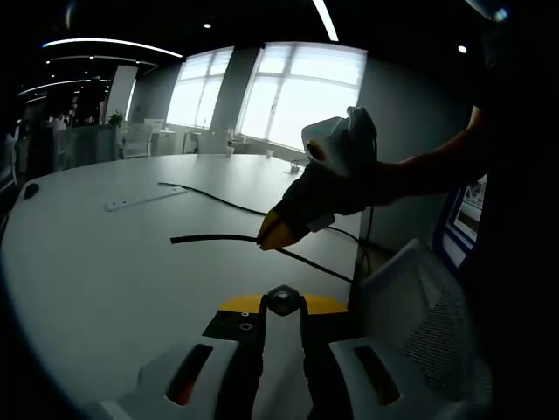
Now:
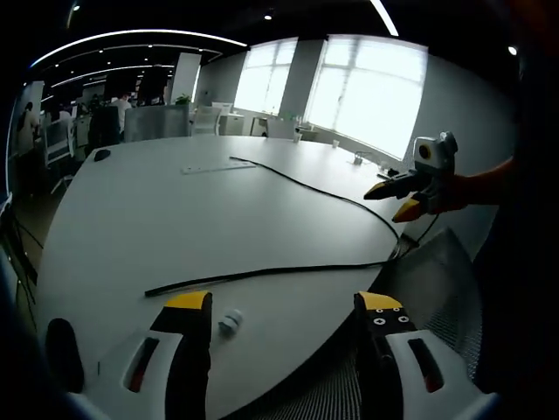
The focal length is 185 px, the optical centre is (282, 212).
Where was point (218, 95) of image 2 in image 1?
[151, 111]
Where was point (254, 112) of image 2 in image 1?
[186, 127]
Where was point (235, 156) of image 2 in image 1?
[164, 181]
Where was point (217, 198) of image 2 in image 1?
[145, 240]
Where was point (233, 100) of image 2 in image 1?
[165, 115]
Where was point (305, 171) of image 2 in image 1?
[238, 189]
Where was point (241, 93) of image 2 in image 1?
[173, 107]
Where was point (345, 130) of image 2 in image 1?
[278, 139]
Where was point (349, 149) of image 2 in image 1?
[284, 158]
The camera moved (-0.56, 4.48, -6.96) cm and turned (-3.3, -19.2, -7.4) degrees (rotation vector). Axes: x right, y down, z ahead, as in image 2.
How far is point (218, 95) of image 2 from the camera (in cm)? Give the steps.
Match in image 1: (151, 111)
Lens distortion: too large to triangulate
Estimated depth: about 490.0 cm
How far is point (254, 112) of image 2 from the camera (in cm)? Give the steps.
Match in image 1: (186, 127)
Lens distortion: too large to triangulate
Estimated depth: about 392.0 cm
